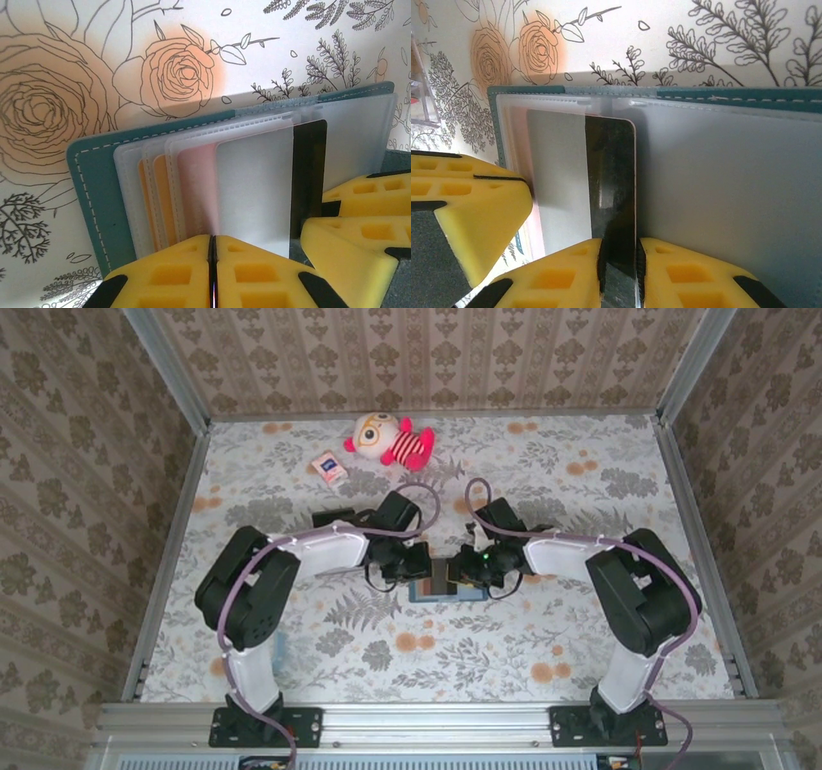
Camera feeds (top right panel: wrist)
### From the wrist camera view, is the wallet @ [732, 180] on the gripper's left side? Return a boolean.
false

